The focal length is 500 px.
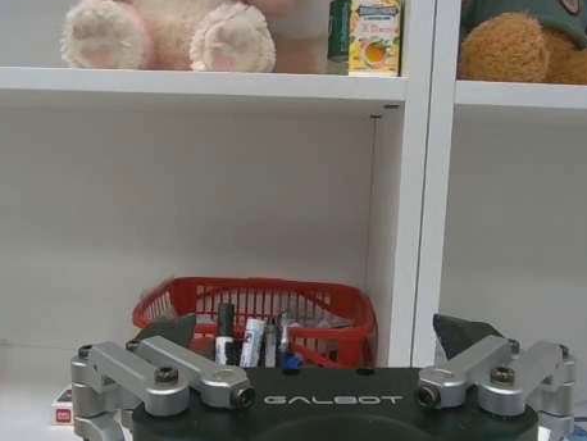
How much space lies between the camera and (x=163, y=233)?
66.2cm

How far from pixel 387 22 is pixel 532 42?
0.114 m

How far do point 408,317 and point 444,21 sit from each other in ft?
0.776

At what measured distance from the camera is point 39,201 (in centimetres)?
66.7

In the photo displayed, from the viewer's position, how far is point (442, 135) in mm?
394

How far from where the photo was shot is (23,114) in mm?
653

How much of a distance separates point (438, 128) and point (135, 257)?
44.3 centimetres

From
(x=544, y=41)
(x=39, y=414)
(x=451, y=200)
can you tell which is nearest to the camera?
(x=544, y=41)

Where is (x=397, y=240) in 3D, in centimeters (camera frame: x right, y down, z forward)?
(8.4, 1.6, 40.8)

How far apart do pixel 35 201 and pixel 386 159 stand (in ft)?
1.540

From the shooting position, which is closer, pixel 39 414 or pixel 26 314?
pixel 39 414

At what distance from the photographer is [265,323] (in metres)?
0.466

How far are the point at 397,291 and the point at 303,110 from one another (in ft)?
0.698

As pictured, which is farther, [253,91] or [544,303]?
[544,303]

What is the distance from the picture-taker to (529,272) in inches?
25.35

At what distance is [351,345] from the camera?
1.615 feet

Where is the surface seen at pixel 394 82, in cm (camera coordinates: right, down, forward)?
(7.9, -10.8, 39.0)

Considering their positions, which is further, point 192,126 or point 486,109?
point 192,126

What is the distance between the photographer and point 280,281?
2.137ft

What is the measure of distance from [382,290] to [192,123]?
0.326 m

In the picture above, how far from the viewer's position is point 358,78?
391mm

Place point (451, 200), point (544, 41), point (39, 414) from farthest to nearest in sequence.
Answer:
point (451, 200) > point (39, 414) > point (544, 41)

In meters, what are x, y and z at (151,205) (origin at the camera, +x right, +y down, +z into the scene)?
(-0.186, -0.019, 0.658)
